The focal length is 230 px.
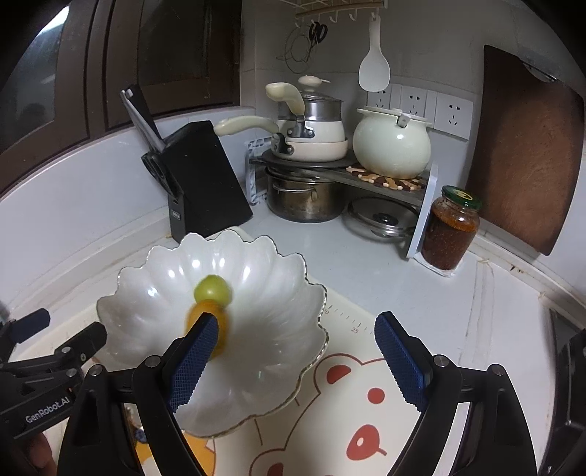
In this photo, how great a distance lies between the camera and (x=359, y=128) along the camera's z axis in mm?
375

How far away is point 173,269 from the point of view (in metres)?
0.30

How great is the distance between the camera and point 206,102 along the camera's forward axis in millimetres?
444

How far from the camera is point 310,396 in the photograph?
20.6cm

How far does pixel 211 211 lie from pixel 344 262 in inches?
10.38

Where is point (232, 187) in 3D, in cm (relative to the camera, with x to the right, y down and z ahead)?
(-12.6, -12.7, 41.9)

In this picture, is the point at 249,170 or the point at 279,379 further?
the point at 249,170

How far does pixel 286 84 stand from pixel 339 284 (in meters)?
0.31

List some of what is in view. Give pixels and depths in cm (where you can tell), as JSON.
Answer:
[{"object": "wooden board", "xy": [524, 147]}, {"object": "white scalloped bowl", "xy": [256, 293], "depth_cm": 30.9}, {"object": "orange-yellow oval fruit", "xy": [196, 312]}, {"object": "green round fruit", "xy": [212, 289], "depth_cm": 26.7}, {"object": "black knife block", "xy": [205, 183], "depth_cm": 36.7}, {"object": "cream kettle", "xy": [392, 147], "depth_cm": 33.7}]

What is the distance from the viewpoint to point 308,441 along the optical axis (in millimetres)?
164

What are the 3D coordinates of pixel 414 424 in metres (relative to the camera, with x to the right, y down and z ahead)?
(0.129, 0.187, 0.166)

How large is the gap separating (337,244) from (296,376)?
11.93 inches

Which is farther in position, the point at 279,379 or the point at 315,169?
the point at 315,169

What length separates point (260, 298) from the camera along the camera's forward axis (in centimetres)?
30.3

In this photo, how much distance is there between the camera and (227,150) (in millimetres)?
438

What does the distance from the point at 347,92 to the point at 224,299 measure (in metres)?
0.55

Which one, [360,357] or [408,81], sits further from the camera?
[408,81]

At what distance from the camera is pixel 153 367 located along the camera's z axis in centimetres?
6.5
